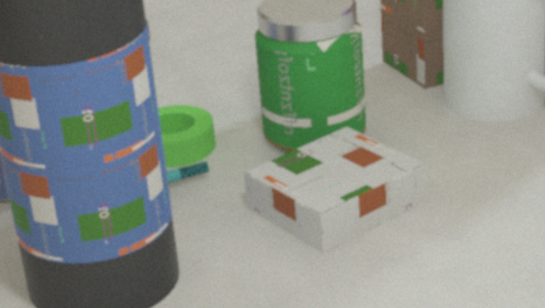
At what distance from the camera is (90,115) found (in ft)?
2.046

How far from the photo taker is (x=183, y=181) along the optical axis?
815 mm

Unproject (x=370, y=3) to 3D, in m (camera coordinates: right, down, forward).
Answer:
(0.083, -0.128, 1.065)

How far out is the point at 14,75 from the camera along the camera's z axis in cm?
61.5

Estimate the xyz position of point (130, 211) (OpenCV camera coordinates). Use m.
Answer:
(-0.075, 0.031, 0.658)

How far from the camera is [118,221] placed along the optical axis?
656mm

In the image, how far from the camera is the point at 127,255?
66.7 cm

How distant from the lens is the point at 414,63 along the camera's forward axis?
911 mm

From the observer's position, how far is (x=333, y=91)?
807 millimetres

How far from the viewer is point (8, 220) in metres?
0.788

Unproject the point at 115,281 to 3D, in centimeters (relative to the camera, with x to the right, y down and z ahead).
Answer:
(-8.5, 6.9, 67.1)

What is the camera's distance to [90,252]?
65.9cm
